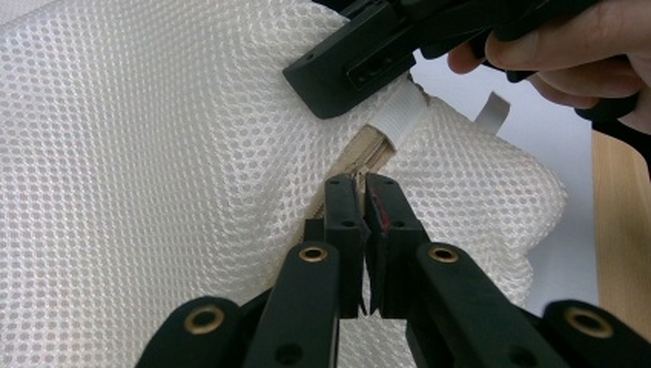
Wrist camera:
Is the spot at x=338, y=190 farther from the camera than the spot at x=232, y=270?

no

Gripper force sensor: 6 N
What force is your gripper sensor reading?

6 N

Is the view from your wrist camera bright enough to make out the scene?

Yes, the scene is lit well enough to see clearly, though the image is a little soft.

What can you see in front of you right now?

I see a white mesh bag with a zipper, black gripper jaws, another black device held by a person's hand, and a pale surface beside some wood.

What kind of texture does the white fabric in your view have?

A mesh of small holes

